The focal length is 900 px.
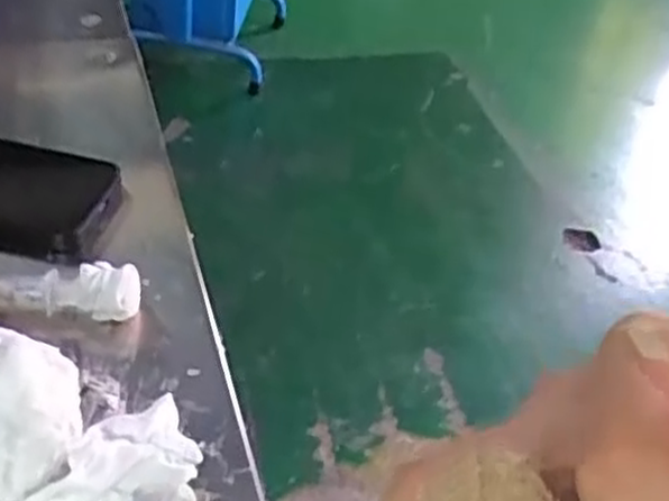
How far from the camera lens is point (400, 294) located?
1540mm

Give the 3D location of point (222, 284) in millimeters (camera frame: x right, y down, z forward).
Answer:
(-185, 57, 1473)

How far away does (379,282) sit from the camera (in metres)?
1.53

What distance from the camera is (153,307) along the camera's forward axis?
0.44m

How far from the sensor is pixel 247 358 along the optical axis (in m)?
1.30

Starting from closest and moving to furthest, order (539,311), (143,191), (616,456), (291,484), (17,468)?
(616,456), (17,468), (143,191), (291,484), (539,311)

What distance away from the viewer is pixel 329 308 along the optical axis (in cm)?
150.4

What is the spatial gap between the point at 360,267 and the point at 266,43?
3.407 feet

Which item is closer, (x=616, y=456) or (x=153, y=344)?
(x=616, y=456)

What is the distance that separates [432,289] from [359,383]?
273mm

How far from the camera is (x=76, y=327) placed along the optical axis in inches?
17.19

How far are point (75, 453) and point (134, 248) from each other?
16.1 centimetres

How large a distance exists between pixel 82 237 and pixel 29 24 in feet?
0.88

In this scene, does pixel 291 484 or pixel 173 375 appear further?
pixel 291 484

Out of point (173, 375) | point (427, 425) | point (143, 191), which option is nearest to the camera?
point (173, 375)

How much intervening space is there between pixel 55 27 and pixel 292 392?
2.557ft

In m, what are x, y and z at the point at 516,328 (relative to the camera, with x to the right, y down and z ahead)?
(0.322, 0.139, 1.604)

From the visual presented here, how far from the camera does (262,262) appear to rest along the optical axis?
146.8cm

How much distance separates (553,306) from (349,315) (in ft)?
1.35

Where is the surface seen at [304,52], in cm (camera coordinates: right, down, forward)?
(-8.8, -57.2, 262.0)

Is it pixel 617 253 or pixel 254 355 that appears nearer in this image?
pixel 254 355

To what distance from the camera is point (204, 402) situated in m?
0.40

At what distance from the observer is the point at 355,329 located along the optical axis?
59.44 inches
